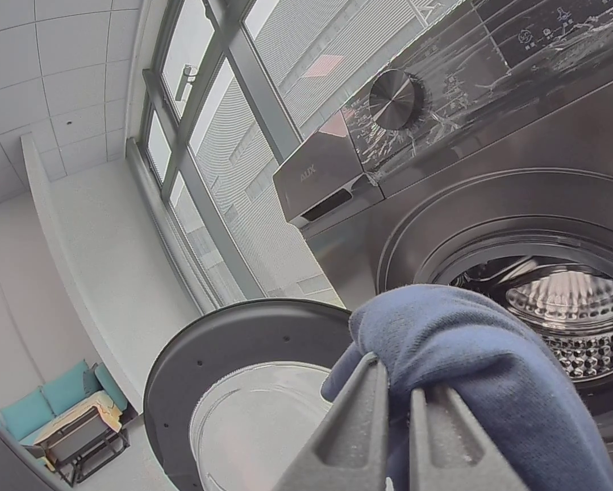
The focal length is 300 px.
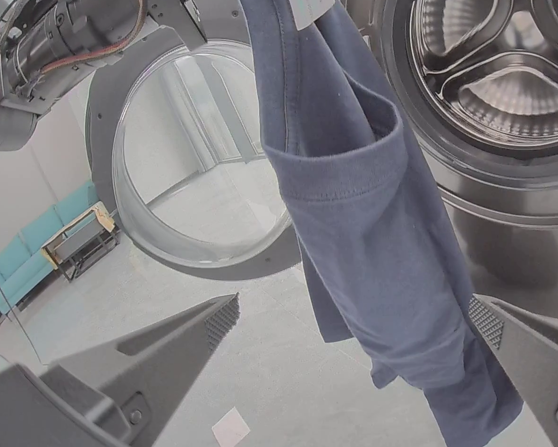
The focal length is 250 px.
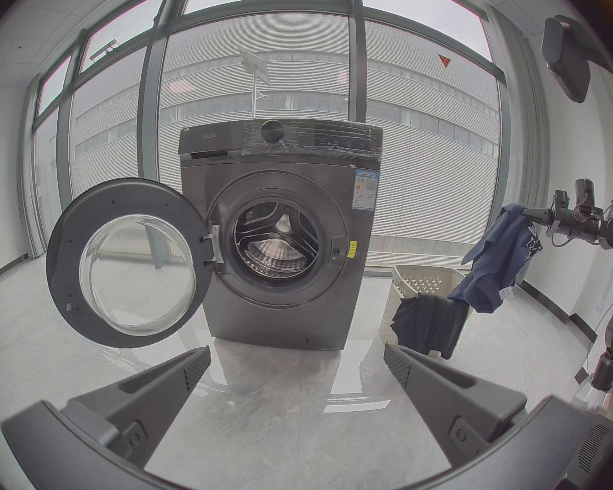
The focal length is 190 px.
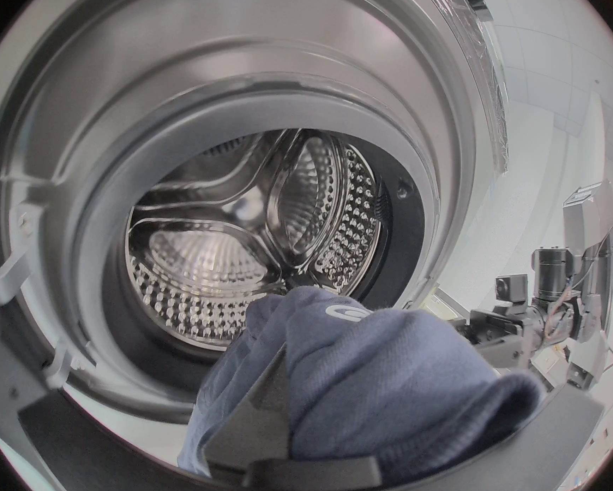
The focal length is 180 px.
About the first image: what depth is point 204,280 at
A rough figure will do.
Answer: 375 centimeters
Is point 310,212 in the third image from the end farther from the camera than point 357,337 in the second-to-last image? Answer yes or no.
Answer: No
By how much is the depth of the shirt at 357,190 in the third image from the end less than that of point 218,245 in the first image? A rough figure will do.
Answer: 267 centimeters
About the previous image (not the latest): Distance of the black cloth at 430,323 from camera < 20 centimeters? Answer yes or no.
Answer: No
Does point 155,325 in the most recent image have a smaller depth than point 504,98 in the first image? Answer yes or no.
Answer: Yes
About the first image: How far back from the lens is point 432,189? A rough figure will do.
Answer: 28 centimeters
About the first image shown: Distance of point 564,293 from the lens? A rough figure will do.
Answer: 46 centimeters
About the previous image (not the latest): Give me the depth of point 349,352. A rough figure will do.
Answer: 72 centimeters
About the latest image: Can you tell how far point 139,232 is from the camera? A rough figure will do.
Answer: 29 centimeters
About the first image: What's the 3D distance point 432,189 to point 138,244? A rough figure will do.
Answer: 406 centimeters
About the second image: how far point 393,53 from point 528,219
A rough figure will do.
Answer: 29 centimeters
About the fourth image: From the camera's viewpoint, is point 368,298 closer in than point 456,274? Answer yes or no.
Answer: Yes
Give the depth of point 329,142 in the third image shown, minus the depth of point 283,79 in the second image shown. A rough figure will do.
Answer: 32 centimeters
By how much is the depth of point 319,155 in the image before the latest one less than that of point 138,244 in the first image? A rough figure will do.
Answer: 320 centimeters
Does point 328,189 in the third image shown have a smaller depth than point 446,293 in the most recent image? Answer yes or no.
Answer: Yes
